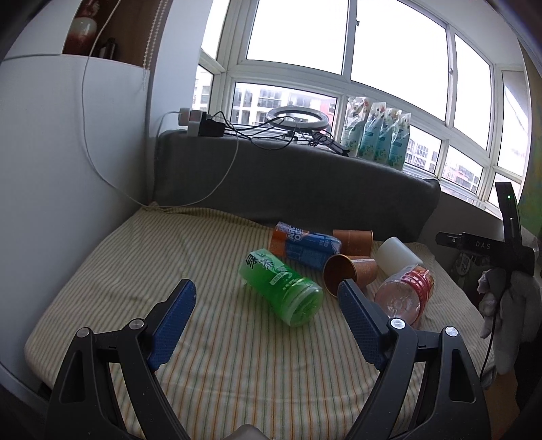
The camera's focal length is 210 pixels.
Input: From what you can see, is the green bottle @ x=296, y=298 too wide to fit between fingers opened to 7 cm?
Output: no
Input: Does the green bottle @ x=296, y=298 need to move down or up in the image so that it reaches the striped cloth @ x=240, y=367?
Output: down
